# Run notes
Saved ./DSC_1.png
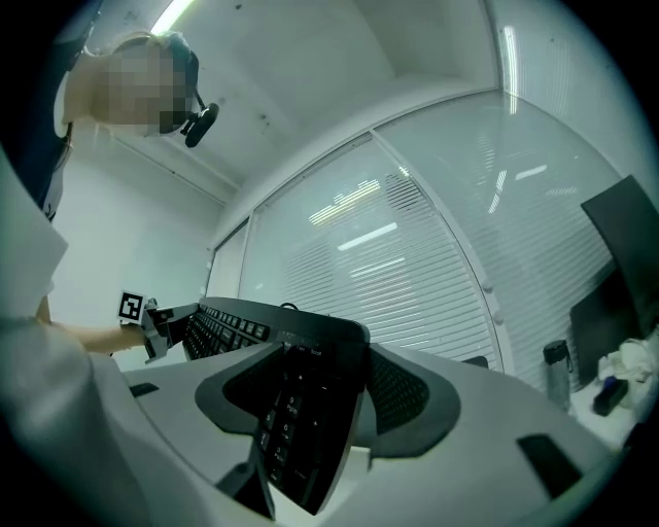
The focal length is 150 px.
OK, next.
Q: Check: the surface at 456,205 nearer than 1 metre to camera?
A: Yes.
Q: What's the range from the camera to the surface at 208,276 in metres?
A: 1.70 metres.
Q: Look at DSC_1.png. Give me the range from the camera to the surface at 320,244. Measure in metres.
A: 0.78 metres.
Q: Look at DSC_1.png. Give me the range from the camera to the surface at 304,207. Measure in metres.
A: 1.00 metres.
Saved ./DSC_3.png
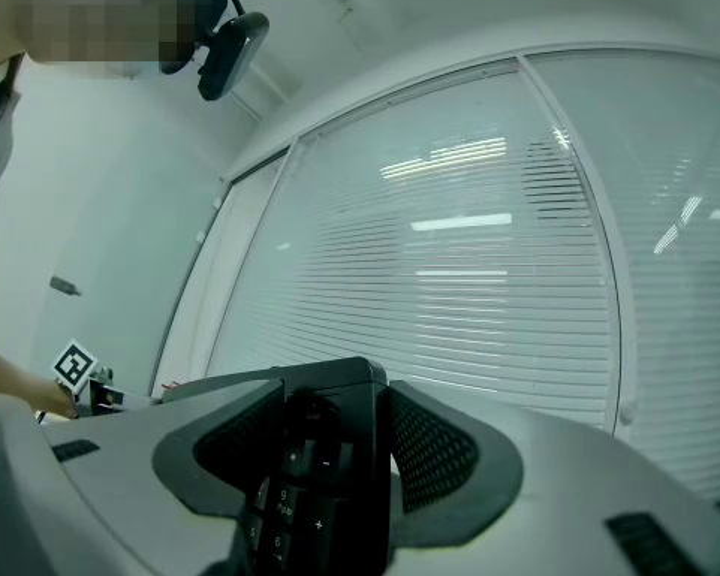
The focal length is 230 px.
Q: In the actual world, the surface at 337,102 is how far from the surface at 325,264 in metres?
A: 1.16 metres.
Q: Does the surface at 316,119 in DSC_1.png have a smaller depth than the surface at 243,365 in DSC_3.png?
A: No.
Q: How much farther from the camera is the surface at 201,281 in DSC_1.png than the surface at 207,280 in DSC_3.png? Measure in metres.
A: 0.24 metres.
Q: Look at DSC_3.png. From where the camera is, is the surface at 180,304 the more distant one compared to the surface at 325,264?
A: Yes.
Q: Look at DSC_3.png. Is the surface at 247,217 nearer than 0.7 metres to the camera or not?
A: No.
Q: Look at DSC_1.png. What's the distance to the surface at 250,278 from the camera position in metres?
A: 1.02 metres.
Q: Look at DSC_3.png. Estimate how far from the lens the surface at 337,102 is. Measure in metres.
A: 1.15 metres.
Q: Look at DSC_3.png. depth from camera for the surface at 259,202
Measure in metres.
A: 1.34 metres.
